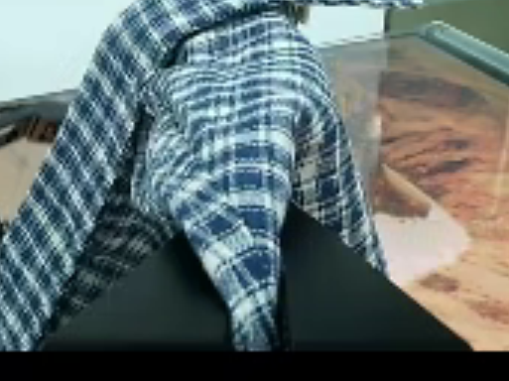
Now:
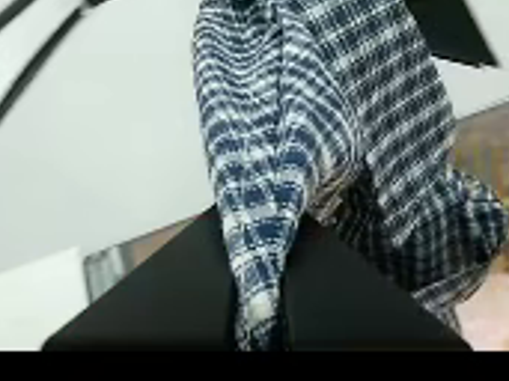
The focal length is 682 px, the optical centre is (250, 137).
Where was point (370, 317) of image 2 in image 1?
on the gripper
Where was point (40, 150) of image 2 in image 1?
out of view
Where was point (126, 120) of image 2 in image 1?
out of view
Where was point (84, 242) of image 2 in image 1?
out of view
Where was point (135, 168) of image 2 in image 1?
out of view
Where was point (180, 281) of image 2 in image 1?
on the gripper
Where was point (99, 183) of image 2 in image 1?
out of view
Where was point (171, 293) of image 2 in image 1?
on the gripper
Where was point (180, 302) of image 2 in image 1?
on the gripper
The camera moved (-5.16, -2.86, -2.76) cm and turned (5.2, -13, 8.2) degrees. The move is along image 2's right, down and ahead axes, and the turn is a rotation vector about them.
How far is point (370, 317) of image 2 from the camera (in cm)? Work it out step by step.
Match in image 1: it moves with the camera, so can't triangulate
Estimated depth ~ 10.0 cm
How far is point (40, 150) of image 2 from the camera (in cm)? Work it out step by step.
Match in image 1: out of view, so can't triangulate
Estimated depth ~ 107.0 cm
